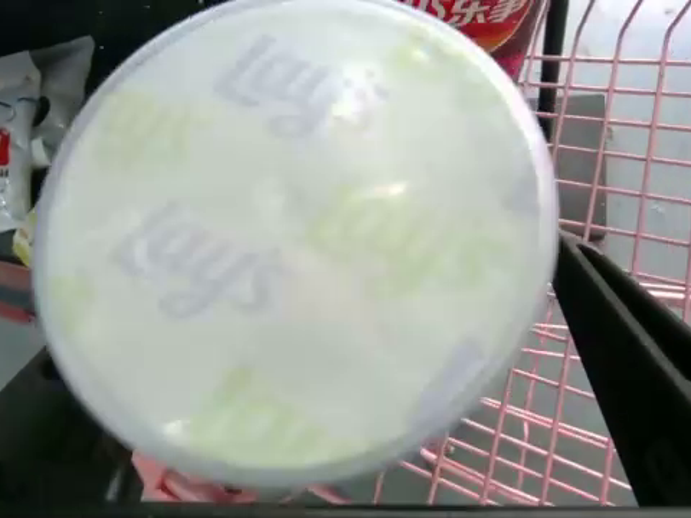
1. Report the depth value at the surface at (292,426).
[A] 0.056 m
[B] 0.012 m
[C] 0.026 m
A
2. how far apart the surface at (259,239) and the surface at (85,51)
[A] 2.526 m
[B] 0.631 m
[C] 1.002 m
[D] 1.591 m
B
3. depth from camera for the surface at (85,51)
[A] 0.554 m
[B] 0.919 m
A
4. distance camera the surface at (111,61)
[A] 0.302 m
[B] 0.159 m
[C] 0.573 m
C
